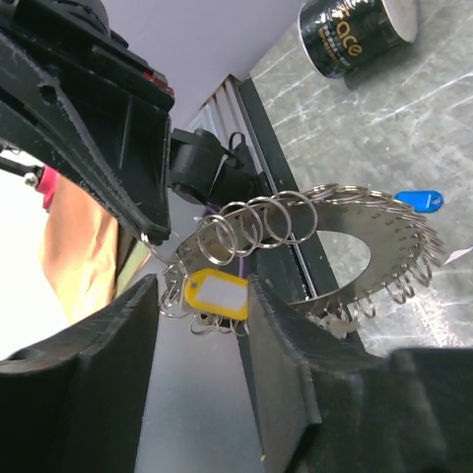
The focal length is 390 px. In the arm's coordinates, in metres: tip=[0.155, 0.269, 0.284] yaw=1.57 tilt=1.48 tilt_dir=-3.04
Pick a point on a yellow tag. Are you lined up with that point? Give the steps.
Yellow tag: pixel (218, 293)
Where the gripper would land if lowered vertically: (470, 382)
Gap right in the picture: about -0.031 m
Gap up in the picture: about 0.017 m
Picture right, in the arm's axes = (cos(yaw), sin(yaw)) = (cos(1.57), sin(1.57)) = (0.001, 1.000)
Picture up, in the arm's axes = (-sin(yaw), cos(yaw)) = (-1.000, 0.001)
Move = gap right * picture right + gap up * picture up = -0.031 * (0.001, 1.000) + 0.017 * (-1.000, 0.001) = (-0.017, -0.031) m
New position = tip + move = (0.155, 0.269) + (-0.017, -0.031) = (0.138, 0.238) m
Distance to move = sqrt((-0.017)^2 + (-0.031)^2) = 0.035 m
Lined up (within 0.02 m)? 0.035 >= 0.02, so no
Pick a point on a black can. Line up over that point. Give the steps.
Black can: pixel (344, 33)
Where the gripper would land if lowered vertically: (470, 382)
Gap right in the picture: about 0.016 m (measured in the arm's xy plane; from this camera angle, the point appears left of the landing spot)
Gap up in the picture: about 0.362 m
Picture right, in the arm's axes = (cos(yaw), sin(yaw)) = (cos(1.57), sin(1.57)) = (0.001, 1.000)
Picture up, in the arm's axes = (-sin(yaw), cos(yaw)) = (-1.000, 0.001)
Move = gap right * picture right + gap up * picture up = 0.016 * (0.001, 1.000) + 0.362 * (-1.000, 0.001) = (-0.362, 0.016) m
New position = tip + move = (0.155, 0.269) + (-0.362, 0.016) = (-0.207, 0.285) m
Distance to move = sqrt((-0.362)^2 + 0.016^2) = 0.362 m
Lined up before the move (within 0.02 m)? 0.362 >= 0.02, so no
